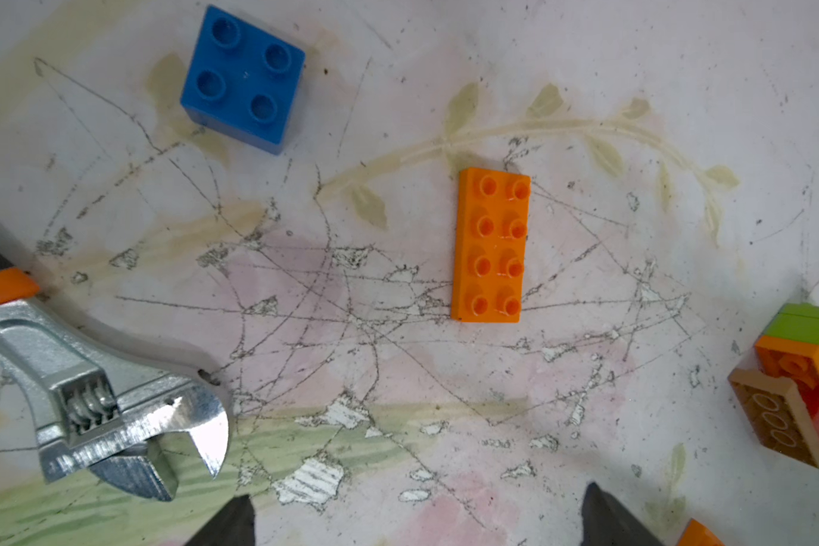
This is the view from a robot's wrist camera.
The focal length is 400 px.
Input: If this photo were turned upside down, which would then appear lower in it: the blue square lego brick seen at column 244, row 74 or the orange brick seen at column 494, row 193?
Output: the blue square lego brick
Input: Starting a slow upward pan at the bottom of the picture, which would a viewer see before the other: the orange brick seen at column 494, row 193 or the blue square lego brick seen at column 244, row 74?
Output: the orange brick
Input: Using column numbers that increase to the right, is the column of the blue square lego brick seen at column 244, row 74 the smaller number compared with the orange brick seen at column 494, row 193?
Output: yes
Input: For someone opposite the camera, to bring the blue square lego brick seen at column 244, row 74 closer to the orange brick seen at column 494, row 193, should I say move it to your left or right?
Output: left
